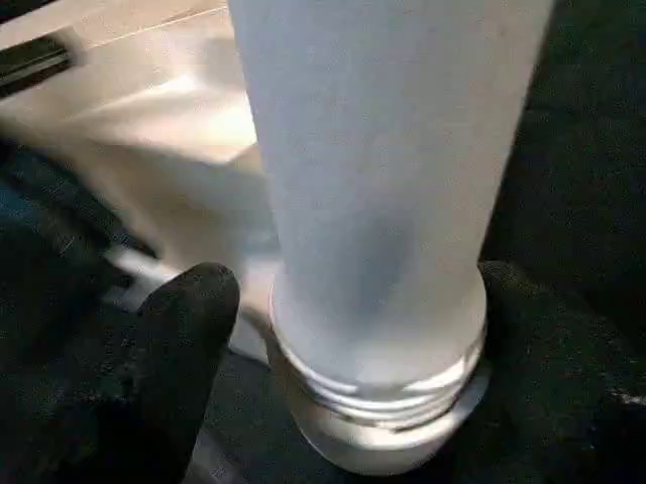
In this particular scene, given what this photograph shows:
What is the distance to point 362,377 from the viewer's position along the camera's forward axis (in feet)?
0.246

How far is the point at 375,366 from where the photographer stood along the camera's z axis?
0.074 m

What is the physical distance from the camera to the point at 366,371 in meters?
0.074

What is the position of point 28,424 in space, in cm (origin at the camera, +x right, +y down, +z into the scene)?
(-11.1, 6.8, 14.9)

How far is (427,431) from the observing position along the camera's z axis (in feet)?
0.275

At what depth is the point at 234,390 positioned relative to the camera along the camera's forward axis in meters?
0.158

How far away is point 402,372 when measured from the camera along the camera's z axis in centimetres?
7.5

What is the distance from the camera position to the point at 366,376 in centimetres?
7.5

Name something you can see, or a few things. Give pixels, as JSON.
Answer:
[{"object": "leg", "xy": [373, 193]}]

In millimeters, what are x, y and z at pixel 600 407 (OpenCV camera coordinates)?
(40, 23, 56)

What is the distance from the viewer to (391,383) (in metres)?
0.076
